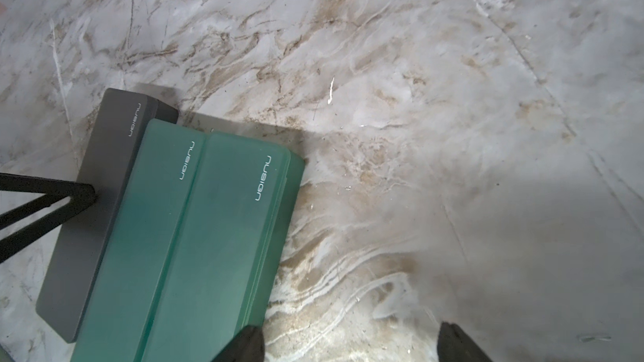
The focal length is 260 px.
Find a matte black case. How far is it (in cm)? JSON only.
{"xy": [127, 112], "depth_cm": 22.5}
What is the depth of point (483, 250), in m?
0.138
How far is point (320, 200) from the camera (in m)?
0.176
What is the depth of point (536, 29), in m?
0.145
